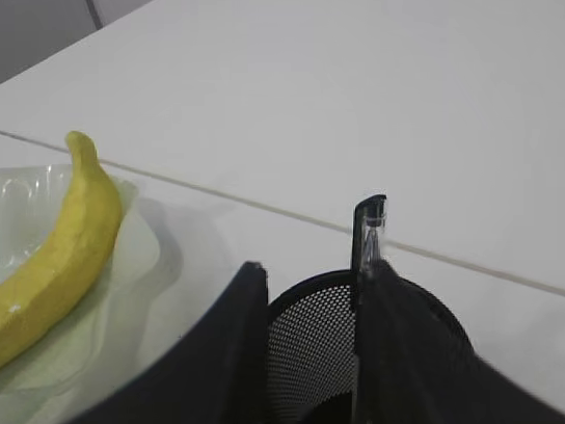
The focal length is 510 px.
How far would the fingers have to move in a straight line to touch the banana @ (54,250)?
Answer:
~26.6cm.
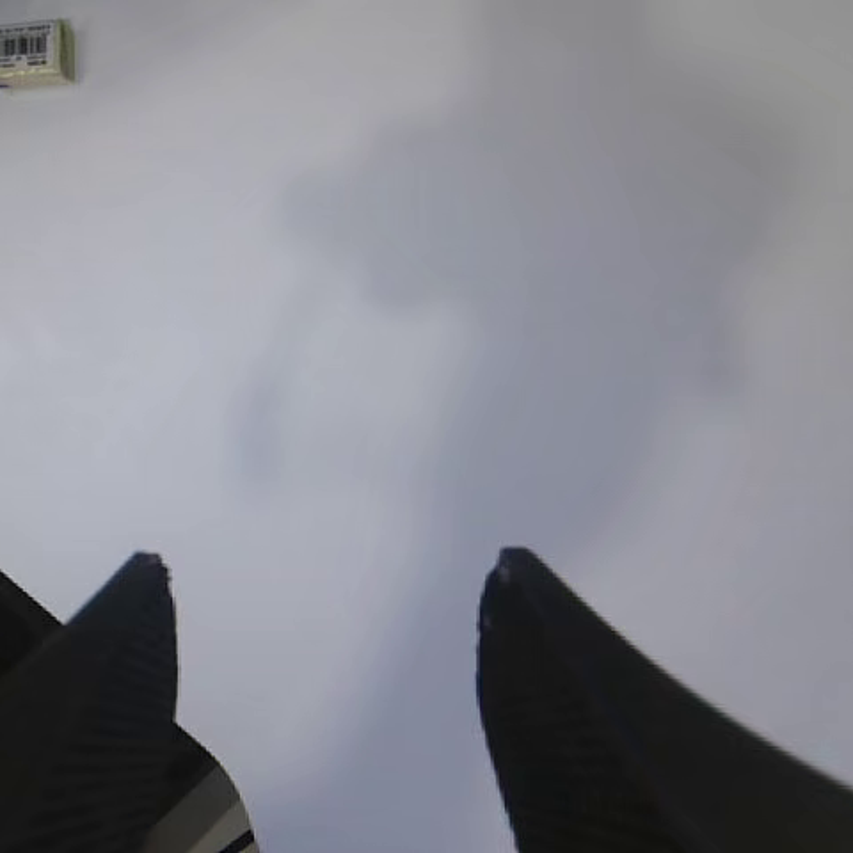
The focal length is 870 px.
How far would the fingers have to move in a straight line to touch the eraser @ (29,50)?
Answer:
~30.4cm.
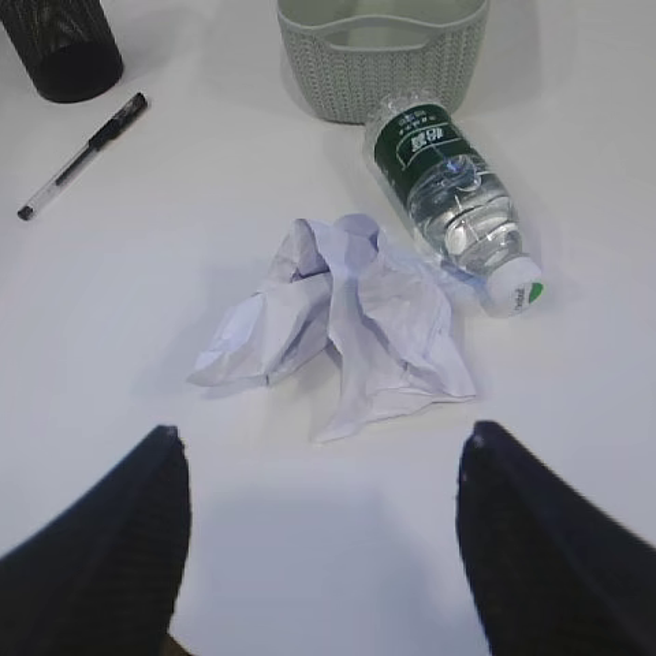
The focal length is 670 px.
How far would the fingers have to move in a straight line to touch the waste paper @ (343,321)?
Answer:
~24.6cm.
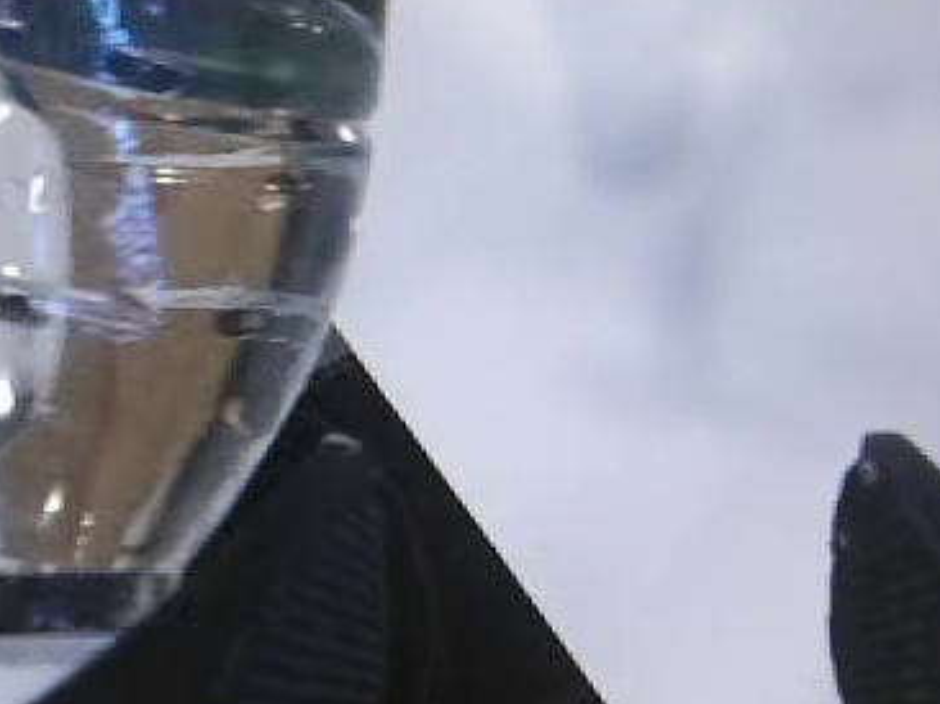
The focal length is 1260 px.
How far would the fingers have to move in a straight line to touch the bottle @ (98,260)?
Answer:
~5.6cm.
